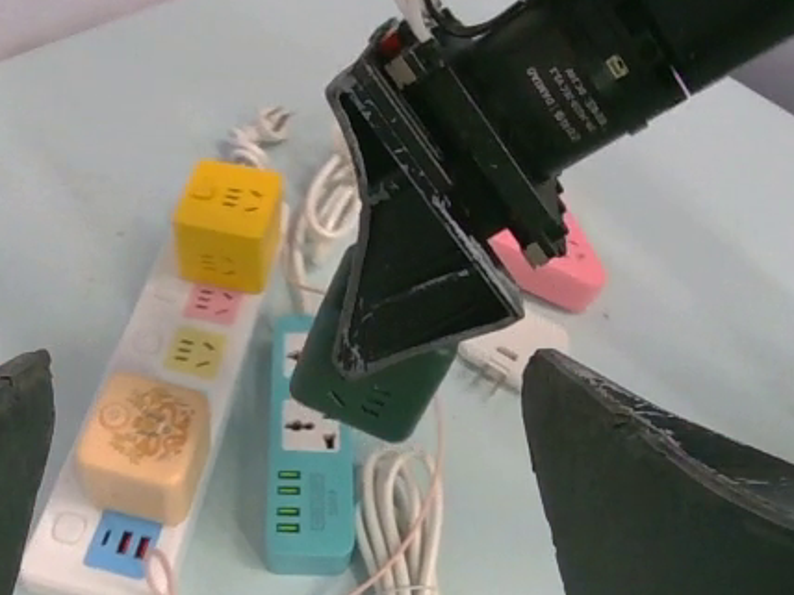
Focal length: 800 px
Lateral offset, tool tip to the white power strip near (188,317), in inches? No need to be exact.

3 in left.

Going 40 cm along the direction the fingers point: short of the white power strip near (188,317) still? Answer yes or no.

No

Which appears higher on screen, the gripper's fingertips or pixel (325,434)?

In the picture, the gripper's fingertips appear higher than pixel (325,434).

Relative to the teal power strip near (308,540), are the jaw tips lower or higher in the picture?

In the picture, the jaw tips appear higher than the teal power strip near (308,540).

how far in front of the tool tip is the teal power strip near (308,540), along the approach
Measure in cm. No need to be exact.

9 cm ahead.

